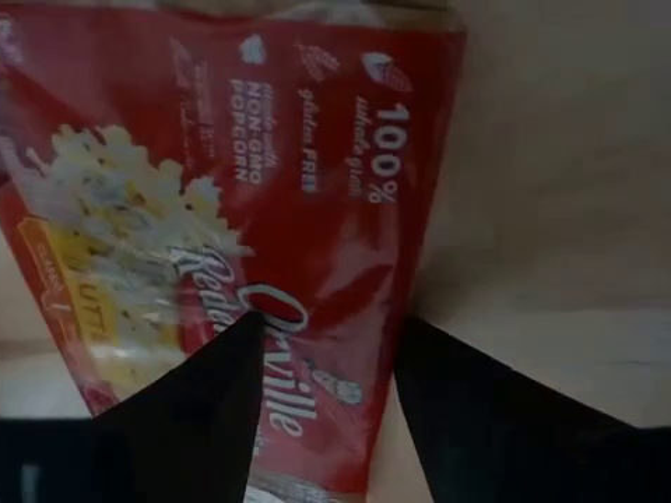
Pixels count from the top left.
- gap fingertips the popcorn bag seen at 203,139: 55 millimeters.
